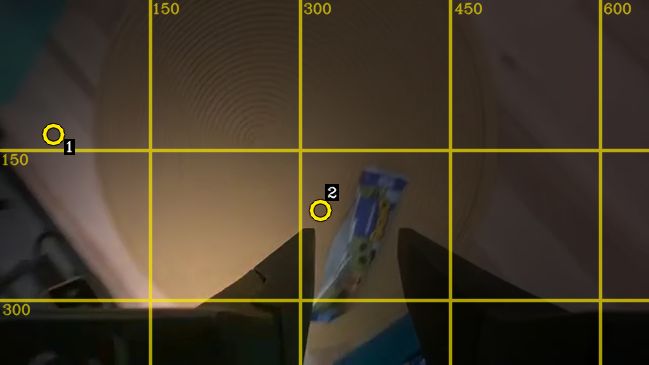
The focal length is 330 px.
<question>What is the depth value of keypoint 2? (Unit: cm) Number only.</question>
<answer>27.1</answer>
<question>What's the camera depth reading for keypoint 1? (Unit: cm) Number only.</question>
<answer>36.2</answer>
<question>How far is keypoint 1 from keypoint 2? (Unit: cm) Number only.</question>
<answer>32.1</answer>
